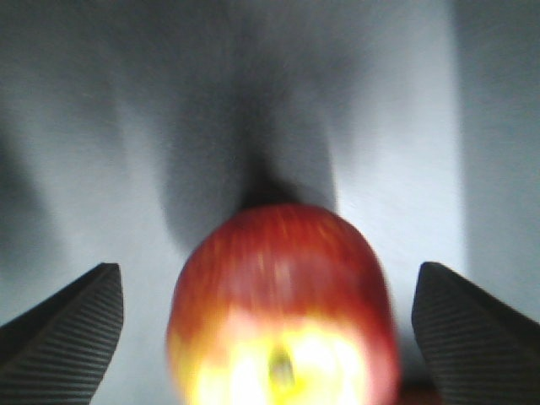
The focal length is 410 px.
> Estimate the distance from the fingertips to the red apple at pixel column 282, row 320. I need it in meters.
0.019 m.
